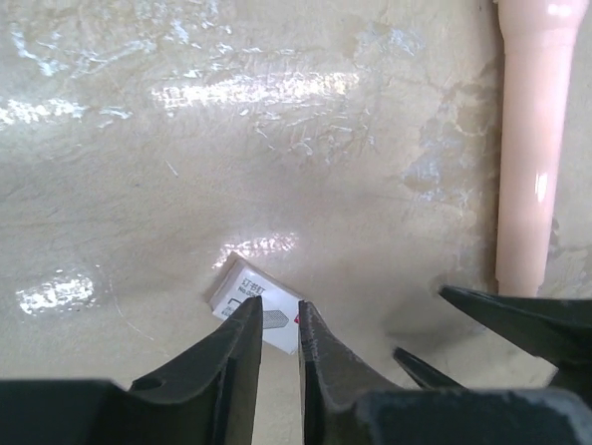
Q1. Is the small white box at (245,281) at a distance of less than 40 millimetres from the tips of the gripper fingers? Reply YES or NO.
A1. NO.

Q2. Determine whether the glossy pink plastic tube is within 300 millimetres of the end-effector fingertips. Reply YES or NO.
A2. YES.

